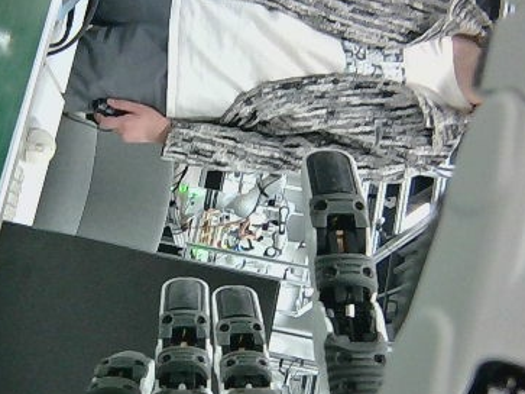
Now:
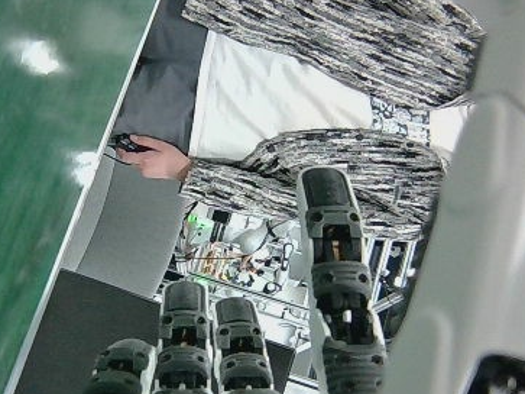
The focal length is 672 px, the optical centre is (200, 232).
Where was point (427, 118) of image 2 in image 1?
[400, 56]
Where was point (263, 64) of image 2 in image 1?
[232, 15]
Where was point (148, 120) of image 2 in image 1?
[122, 84]
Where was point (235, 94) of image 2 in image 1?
[206, 50]
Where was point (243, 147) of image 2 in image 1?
[221, 102]
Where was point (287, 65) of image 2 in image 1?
[255, 14]
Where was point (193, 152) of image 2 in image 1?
[171, 113]
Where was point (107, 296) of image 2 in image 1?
[89, 250]
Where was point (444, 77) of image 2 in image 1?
[413, 13]
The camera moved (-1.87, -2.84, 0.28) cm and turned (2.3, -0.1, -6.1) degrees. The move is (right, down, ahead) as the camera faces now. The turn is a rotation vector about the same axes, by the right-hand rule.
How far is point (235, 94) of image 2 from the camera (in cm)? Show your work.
Match in image 1: (206, 50)
Lens distortion: small
Without the rotation = (206, 50) rotated by (-2.3, 0.1, 6.1) degrees = (225, 80)
Parallax in y = 80 - 94 = -14 px
Pixels from centre = 80 - 232 = -152 px
Depth = (focal length * move down - pixels from centre * move ahead) / parallax = (672 * (-2.84) - (-152) * 0.28) / (-14) = (-1908.48 - (-42.56)) / (-14) = -1865.92 / (-14) = 133.3 cm
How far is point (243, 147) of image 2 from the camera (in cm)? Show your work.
Match in image 1: (221, 102)
Lens distortion: small
Without the rotation = (221, 102) rotated by (-2.3, 0.1, 6.1) degrees = (234, 133)
Parallax in y = 133 - 147 = -14 px
Pixels from centre = 133 - 232 = -99 px
Depth = (focal length * move down - pixels from centre * move ahead) / parallax = (672 * (-2.84) - (-99) * 0.28) / (-14) = (-1908.48 - (-27.72)) / (-14) = -1880.76 / (-14) = 134.3 cm
